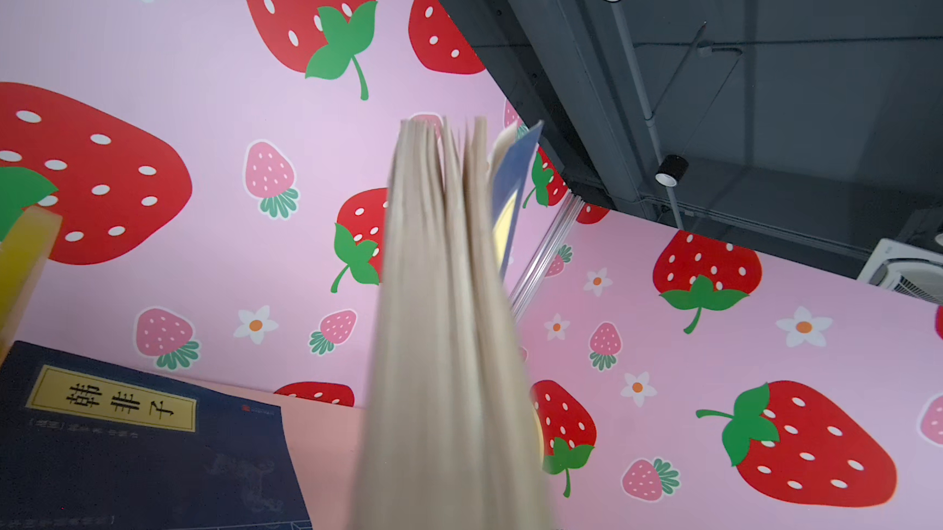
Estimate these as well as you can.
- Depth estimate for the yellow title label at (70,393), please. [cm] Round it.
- The distance from the camera to the yellow title label at (70,393) is 23 cm.
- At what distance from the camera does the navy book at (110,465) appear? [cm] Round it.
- The navy book at (110,465) sits 22 cm from the camera.
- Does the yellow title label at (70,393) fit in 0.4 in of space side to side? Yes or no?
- No.
